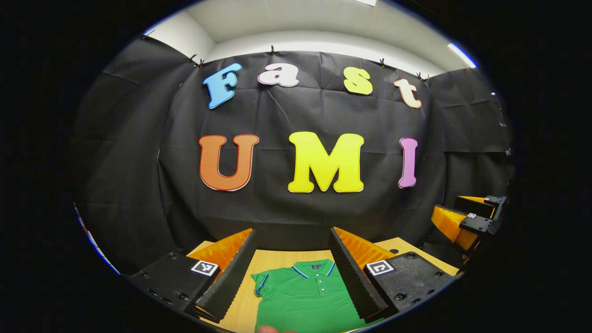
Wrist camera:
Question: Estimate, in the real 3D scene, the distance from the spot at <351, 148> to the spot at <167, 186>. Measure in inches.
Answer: about 37.3 inches

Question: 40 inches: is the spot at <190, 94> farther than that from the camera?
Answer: no

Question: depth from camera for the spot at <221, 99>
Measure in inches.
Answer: about 25.8 inches

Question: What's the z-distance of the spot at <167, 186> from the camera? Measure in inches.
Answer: about 21.9 inches

